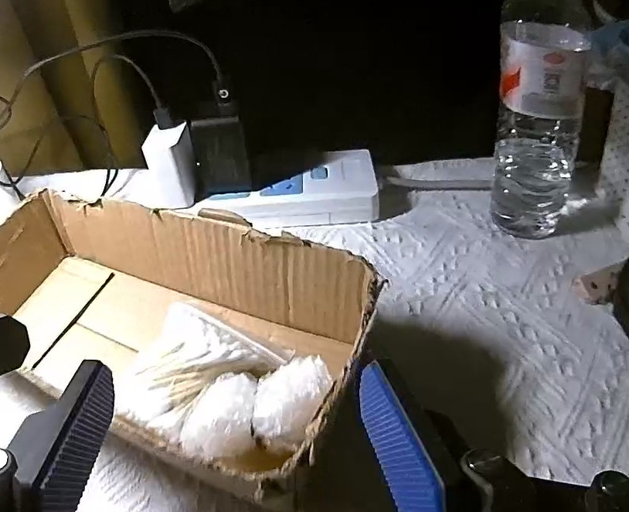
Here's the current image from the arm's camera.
[INFO] depth to the point at (222, 455): 199 millimeters
[INFO] depth to the point at (460, 121): 450 millimeters
[INFO] depth to the point at (278, 302): 288 millimeters
[INFO] depth to the point at (180, 436): 208 millimeters
[INFO] depth to the point at (96, 96): 513 millimeters
[INFO] depth to the point at (269, 119): 484 millimeters
[INFO] sensor-to-point at (355, 456) distance: 235 millimeters
